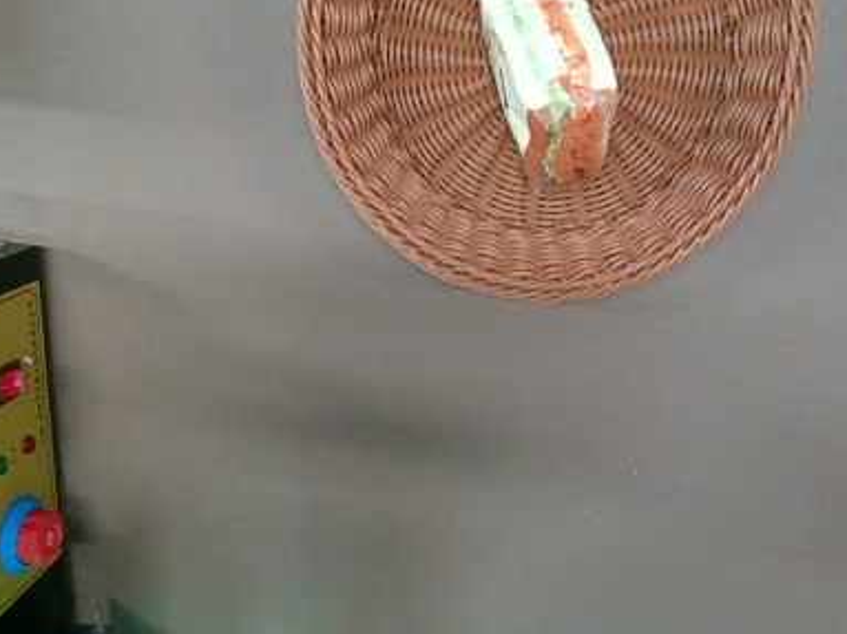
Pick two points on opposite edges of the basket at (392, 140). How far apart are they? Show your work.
Actual span ≈ 29.0 cm
Opposite edges: (301, 87), (808, 87)
Span in the image = 808 - 301 = 507 px
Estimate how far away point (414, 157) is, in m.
0.555
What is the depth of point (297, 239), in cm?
58.9
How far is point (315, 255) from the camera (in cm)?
59.2
